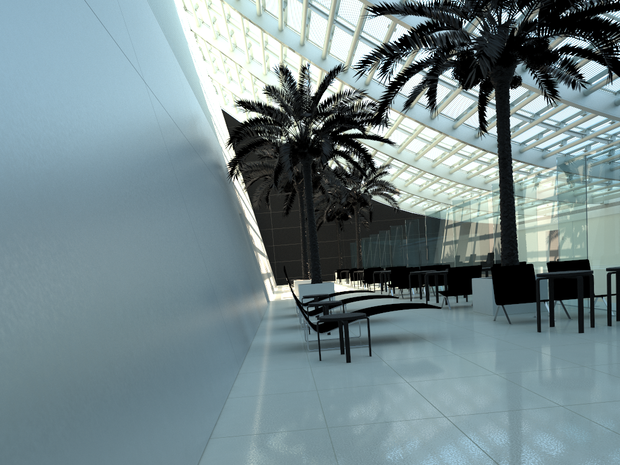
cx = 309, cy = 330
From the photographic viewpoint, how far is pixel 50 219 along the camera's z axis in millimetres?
2078

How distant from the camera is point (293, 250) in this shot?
130 ft

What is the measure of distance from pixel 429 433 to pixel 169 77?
7508 millimetres

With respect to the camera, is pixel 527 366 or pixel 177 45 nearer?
pixel 527 366

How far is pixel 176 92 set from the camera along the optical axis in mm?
8790

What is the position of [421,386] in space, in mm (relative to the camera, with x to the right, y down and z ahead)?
(967, 483, 4569)

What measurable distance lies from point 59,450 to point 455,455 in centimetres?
207

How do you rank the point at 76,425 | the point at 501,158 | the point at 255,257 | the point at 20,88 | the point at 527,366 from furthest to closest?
1. the point at 255,257
2. the point at 501,158
3. the point at 527,366
4. the point at 20,88
5. the point at 76,425

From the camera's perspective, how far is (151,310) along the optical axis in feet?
10.3

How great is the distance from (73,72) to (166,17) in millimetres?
10553

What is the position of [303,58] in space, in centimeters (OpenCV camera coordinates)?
(-25, -1052, 2040)

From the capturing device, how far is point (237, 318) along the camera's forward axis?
733cm

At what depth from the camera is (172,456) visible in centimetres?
266

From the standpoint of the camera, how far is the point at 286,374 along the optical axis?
558 cm

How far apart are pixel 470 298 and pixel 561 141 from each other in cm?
1035

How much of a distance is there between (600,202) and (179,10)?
17.8m

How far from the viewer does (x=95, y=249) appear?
8.17ft

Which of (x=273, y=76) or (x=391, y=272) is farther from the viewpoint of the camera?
(x=273, y=76)

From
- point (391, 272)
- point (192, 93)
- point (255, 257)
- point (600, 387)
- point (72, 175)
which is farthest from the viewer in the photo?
point (255, 257)

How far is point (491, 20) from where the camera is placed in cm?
801

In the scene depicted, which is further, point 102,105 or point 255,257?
point 255,257

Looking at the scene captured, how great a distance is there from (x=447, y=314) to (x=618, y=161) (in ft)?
12.2

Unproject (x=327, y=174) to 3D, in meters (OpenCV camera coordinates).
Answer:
(0.62, -5.63, 19.03)
